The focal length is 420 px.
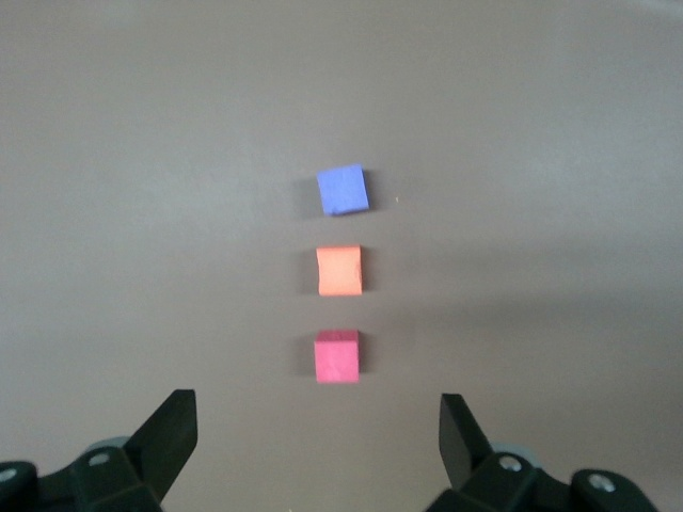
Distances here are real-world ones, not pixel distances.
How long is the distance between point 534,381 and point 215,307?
0.505 m

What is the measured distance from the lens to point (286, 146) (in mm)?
610

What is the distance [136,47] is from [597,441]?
919 mm

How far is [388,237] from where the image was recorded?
2.030 ft

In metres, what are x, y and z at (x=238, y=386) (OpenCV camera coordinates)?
(-0.168, 0.199, 0.652)

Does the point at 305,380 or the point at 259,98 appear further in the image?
the point at 305,380

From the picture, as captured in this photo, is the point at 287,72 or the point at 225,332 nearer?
the point at 287,72

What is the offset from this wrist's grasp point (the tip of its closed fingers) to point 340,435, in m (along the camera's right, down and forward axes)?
(0.004, 0.216, 0.490)

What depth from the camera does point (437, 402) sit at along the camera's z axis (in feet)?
2.104

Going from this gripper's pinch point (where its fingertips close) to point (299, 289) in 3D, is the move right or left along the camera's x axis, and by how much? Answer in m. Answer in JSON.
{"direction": "left", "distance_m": 0.059}

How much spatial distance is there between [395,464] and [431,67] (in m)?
0.607

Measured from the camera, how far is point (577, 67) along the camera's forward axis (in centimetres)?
58.1

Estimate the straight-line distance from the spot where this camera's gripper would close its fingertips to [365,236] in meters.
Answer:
0.468

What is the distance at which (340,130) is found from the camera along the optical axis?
1.983 feet

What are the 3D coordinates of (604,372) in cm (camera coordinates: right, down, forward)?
(39.6, 17.1, 62.5)

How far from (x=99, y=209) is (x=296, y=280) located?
0.322 meters

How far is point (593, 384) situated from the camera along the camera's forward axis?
62.8 cm

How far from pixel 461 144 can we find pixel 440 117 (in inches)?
1.94

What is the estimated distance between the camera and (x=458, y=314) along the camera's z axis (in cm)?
62.6

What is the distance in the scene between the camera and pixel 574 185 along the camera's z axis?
0.598m

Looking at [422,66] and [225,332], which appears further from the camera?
[225,332]

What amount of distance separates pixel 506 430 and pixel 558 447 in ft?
0.284

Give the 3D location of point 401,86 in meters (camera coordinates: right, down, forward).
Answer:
(0.082, -0.250, 0.594)

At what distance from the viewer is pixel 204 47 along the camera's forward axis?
0.600 metres

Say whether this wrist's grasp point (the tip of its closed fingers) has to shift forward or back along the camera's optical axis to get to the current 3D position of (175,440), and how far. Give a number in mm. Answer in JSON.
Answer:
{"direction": "back", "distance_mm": 32}
